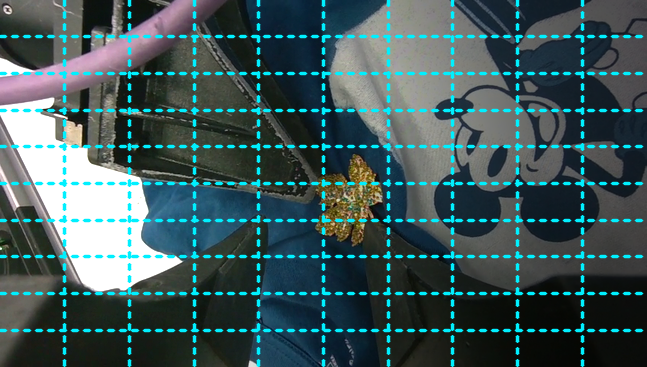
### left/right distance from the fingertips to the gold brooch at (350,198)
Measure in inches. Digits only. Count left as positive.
-0.7

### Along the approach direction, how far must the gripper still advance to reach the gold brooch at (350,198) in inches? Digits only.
0.7

